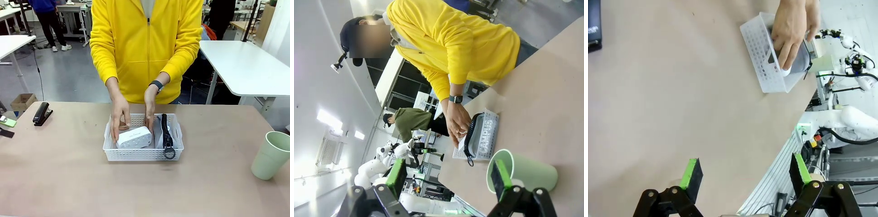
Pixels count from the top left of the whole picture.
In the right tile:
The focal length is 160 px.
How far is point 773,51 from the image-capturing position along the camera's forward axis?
0.36m

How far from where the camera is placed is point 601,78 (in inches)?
6.29

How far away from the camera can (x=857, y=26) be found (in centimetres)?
201.6

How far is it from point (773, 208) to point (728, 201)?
1.815 feet

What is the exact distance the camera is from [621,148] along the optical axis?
0.583ft

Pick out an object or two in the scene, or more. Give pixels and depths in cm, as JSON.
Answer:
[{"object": "basket", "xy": [762, 61], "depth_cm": 40.2}]

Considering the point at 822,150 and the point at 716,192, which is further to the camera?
the point at 822,150

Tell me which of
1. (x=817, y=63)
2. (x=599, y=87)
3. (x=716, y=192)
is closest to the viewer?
(x=599, y=87)

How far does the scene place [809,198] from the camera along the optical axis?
0.259 ft

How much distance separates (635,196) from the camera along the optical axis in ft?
0.60

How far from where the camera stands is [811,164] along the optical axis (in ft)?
3.65

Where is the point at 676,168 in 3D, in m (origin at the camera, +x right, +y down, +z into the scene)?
(-0.095, 0.083, 0.240)

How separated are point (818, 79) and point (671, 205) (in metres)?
1.94

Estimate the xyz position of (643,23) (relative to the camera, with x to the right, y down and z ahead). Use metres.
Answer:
(-0.149, -0.150, 0.202)

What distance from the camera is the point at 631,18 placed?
185 mm

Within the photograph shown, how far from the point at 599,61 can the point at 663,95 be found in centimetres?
11.5

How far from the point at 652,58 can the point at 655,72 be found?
2.3 cm
